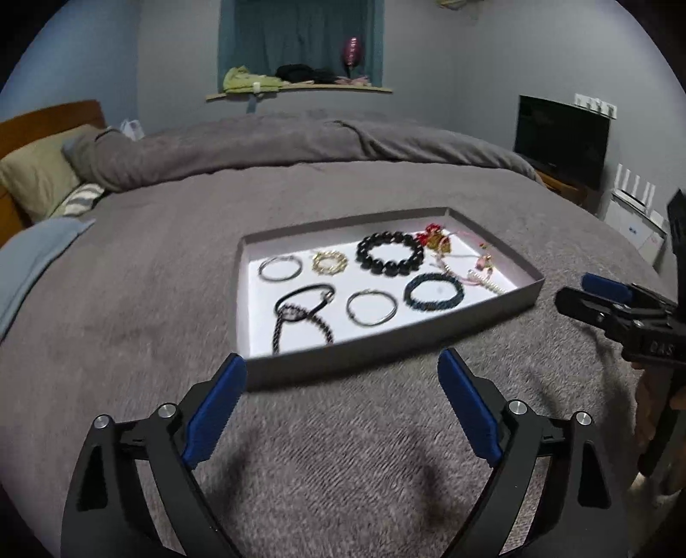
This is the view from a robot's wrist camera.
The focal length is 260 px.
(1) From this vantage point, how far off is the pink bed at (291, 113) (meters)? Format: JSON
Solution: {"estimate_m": null}
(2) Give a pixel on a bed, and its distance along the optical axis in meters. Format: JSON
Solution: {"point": [171, 279], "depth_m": 0.279}
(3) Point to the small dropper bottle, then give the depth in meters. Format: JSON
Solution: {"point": null, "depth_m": null}
